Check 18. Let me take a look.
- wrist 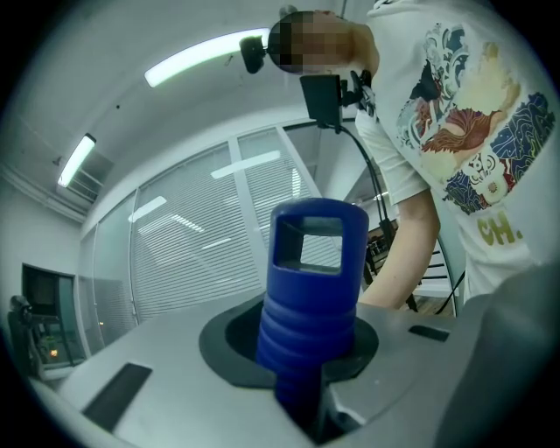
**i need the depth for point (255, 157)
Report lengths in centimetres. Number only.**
113.5

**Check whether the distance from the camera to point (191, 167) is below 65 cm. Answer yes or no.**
No.

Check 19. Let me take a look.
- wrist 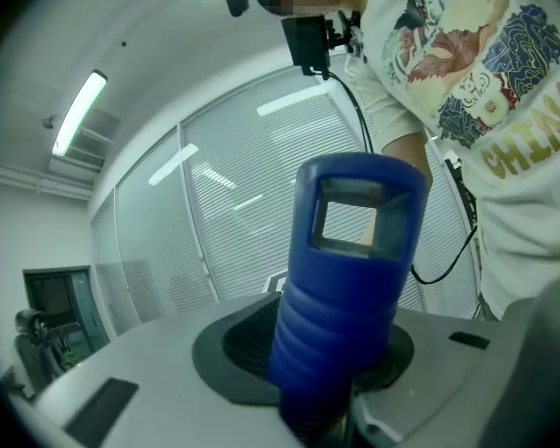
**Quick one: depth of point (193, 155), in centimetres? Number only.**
117.0

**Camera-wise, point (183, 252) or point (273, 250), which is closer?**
point (273, 250)

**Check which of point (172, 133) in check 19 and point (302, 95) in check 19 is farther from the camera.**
point (172, 133) in check 19

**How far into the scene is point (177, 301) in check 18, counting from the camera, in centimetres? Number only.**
74.8

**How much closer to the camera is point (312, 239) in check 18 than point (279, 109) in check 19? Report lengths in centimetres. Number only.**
13.3

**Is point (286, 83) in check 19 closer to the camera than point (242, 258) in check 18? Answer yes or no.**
No.

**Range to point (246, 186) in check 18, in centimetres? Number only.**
102.1

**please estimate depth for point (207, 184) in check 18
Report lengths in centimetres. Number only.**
107.3

